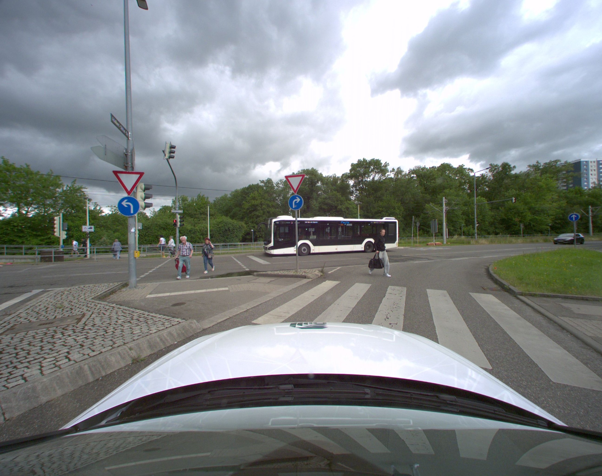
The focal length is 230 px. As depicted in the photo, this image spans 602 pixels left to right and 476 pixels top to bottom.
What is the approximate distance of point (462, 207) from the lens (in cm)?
5502

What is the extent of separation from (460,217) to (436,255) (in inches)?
1894

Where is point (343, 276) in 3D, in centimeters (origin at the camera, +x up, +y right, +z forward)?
(-146, 144, 840)

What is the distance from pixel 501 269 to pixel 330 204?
39033mm

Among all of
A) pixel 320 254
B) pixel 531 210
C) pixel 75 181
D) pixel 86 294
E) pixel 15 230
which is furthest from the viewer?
pixel 531 210

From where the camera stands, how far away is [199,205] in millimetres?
56619

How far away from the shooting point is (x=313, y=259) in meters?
14.7

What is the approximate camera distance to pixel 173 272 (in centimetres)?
998

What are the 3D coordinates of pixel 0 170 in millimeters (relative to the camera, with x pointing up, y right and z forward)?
(7310, -34049, 25197)

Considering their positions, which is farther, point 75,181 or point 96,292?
point 75,181

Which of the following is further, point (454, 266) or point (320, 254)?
point (320, 254)

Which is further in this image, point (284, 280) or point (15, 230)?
point (15, 230)

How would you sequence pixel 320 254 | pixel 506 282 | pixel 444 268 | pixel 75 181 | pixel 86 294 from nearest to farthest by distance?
1. pixel 86 294
2. pixel 506 282
3. pixel 444 268
4. pixel 320 254
5. pixel 75 181

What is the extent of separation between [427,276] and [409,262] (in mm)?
4183

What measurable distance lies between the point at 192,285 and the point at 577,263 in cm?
1446

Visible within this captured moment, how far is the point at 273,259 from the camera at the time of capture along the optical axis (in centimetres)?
1455

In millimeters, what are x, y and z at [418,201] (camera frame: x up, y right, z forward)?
(9735, 31426, 62533)

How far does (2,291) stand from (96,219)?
31.3 metres

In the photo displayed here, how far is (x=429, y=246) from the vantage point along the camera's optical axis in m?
25.7

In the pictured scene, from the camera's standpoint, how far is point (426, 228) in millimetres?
55347

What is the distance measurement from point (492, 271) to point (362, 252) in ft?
36.8

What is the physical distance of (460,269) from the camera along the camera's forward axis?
9.71 metres

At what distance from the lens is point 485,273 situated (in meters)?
8.54
